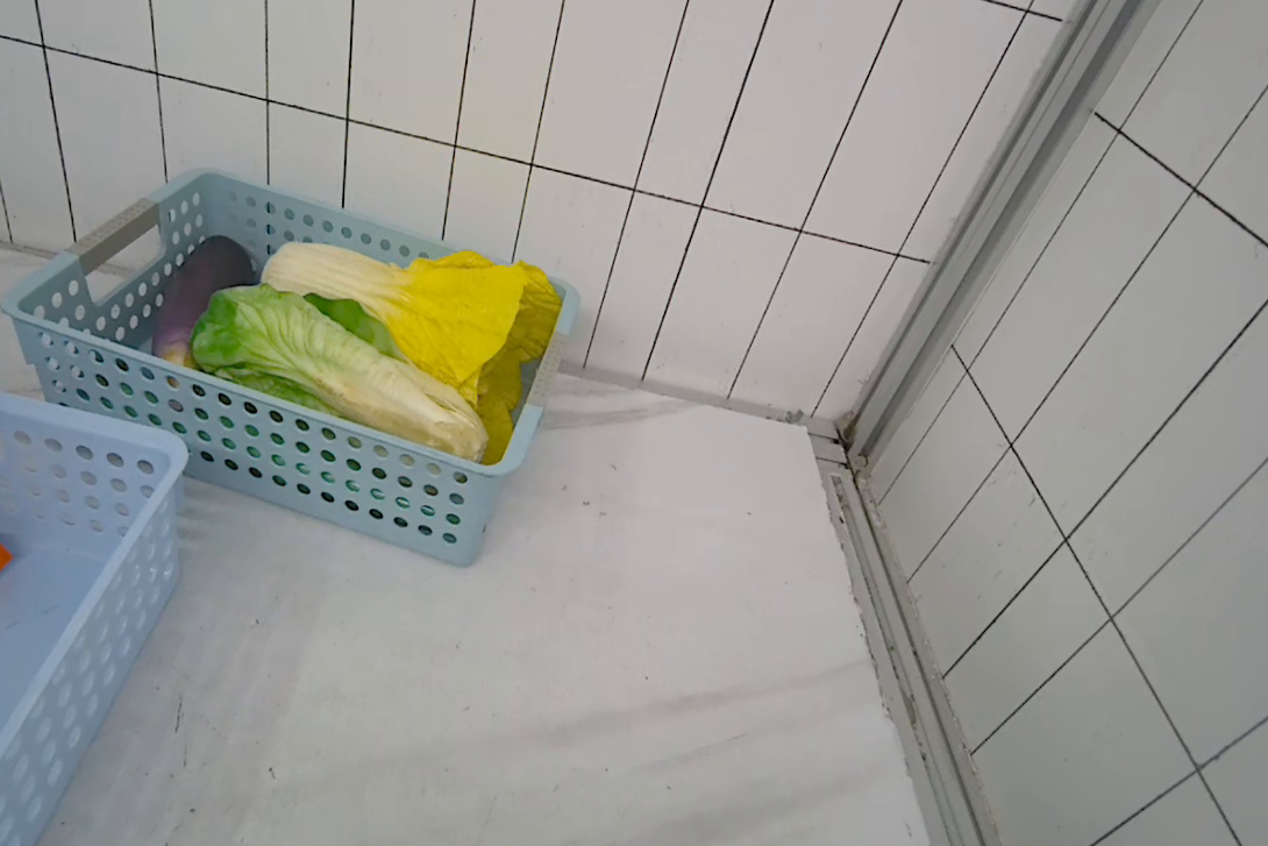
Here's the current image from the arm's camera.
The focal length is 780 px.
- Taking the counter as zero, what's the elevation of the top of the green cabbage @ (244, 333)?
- Roughly 4 inches.
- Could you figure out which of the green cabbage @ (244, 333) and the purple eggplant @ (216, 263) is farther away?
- The purple eggplant.
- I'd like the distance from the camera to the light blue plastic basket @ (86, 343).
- Roughly 16 inches.
